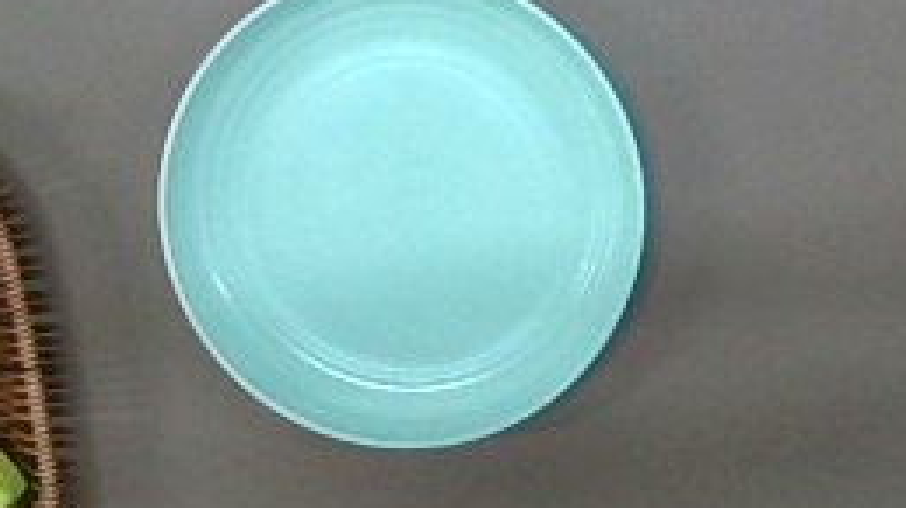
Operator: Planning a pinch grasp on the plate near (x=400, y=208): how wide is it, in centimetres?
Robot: The plate near (x=400, y=208): about 20.0 centimetres.
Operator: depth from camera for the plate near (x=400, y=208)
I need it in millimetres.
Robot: Close to 565 millimetres.
